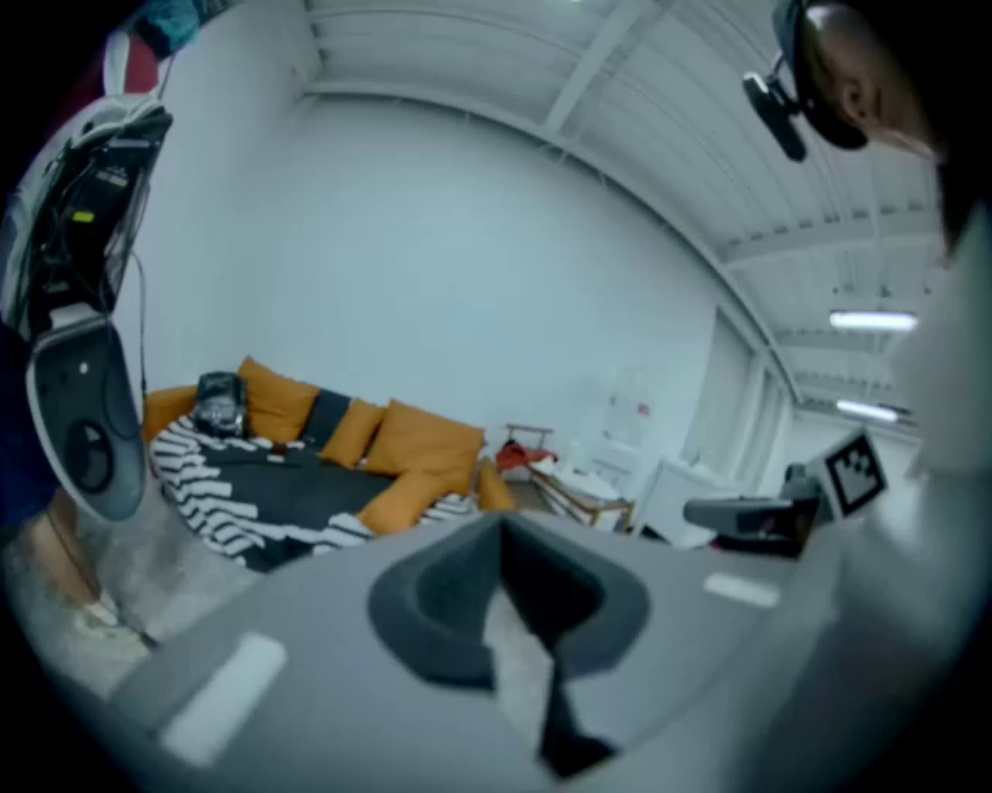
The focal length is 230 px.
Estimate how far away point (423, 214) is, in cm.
111.7
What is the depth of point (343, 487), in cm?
82.0
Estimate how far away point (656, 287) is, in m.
1.496
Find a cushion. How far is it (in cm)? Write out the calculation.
Pixel: (414, 439)
Endpoints: (378, 435), (474, 461)
Size in pixels = sqrt((474 - 378)**2 + (461 - 435)**2) = 99 px
Real size ~ 48.9 cm
Depth = focal length * real size / size in pixels = 230 * 48.9 / 99 = 113.6 cm
